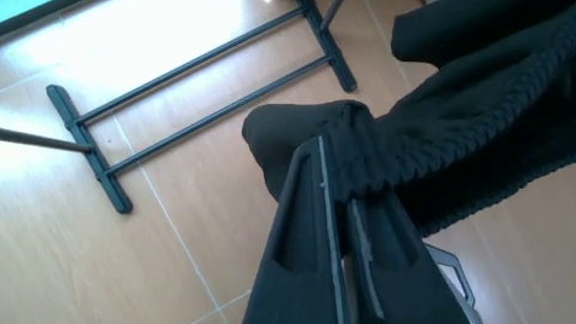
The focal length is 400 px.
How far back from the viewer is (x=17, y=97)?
3.592ft

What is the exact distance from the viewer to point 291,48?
3.870 feet

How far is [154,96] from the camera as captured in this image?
1.131 meters

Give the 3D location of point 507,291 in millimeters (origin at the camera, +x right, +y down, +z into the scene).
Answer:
(703, 416, 1219)

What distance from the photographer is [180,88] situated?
1140 mm

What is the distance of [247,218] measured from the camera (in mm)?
1139

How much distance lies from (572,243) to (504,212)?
0.271 m

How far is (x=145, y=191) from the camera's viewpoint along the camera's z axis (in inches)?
43.80

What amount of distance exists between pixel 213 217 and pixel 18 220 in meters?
0.514

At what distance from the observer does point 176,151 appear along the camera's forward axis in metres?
1.128

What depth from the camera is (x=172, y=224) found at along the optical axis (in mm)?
1115

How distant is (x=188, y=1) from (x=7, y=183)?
27.65 inches

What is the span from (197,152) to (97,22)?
460 mm

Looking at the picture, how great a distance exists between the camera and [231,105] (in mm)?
1144

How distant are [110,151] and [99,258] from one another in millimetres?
293

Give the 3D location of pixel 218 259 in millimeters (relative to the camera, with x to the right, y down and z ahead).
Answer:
(-195, 276, 1122)

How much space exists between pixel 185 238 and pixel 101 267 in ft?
0.778

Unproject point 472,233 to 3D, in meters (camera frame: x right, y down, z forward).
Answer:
(0.584, 0.227, 1.216)
